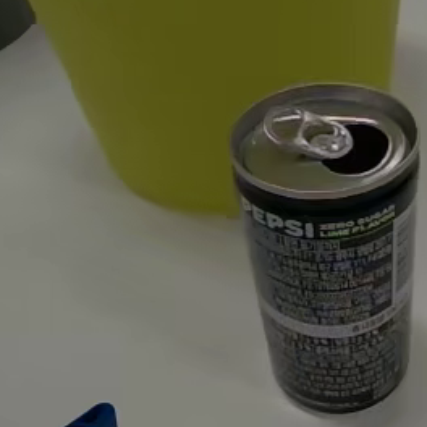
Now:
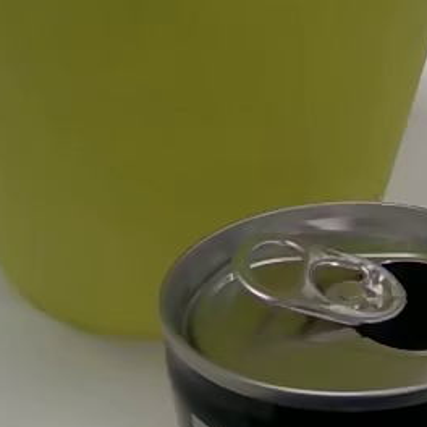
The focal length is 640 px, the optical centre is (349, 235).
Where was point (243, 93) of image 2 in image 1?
[251, 18]
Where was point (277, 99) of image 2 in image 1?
[274, 22]
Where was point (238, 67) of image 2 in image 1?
[246, 0]
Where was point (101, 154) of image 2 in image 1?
[170, 62]
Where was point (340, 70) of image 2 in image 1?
[314, 4]
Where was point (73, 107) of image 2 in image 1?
[153, 29]
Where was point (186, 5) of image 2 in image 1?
out of view
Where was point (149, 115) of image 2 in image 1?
[196, 33]
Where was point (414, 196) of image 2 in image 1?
hidden
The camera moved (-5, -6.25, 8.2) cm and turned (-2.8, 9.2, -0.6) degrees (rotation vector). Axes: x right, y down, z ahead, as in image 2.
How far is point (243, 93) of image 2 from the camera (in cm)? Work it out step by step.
Same point in image 1: (251, 18)
Lens distortion: small
With the camera's turn undone = (251, 18) rotated by (2.8, -9.2, 0.6) degrees = (142, -28)
Disparity in y = -28 - 93 = -121 px
Pixels from centre = -28 - 235 = -263 px
Depth = (focal length · move down - pixels from centre · move ahead) / disparity = (640 · (-6.25) - (-263) · 8.2) / (-121) = (-4000 - (-2156.6)) / (-121) = -1843.4 / (-121) = 15.2 cm
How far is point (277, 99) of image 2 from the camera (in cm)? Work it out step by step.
Same point in image 1: (274, 22)
Lens distortion: small
With the camera's turn undone = (274, 22) rotated by (2.8, -9.2, 0.6) degrees = (167, -22)
Disparity in y = -22 - 99 = -121 px
Pixels from centre = -22 - 235 = -257 px
Depth = (focal length · move down - pixels from centre · move ahead) / disparity = (640 · (-6.25) - (-257) · 8.2) / (-121) = (-4000 - (-2107.4)) / (-121) = -1892.6 / (-121) = 15.6 cm
